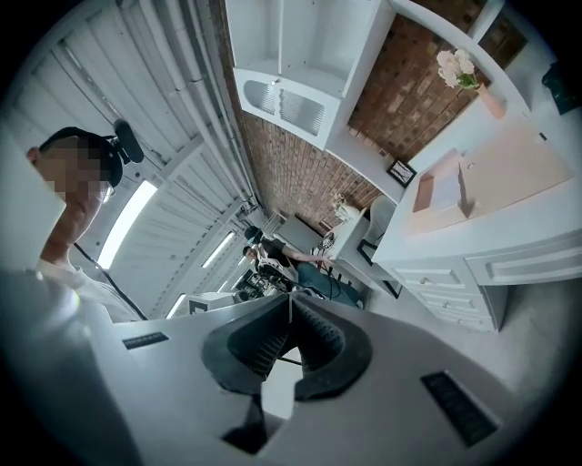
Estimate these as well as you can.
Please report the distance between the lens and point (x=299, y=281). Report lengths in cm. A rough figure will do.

132 centimeters

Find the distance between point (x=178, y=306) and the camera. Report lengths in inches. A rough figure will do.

121 inches

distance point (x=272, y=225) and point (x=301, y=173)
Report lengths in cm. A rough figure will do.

214 centimeters

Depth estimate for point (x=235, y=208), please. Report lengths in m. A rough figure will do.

3.28 meters

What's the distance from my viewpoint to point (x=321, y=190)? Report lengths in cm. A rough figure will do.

160 centimeters

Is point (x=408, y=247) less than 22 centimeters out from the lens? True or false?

false

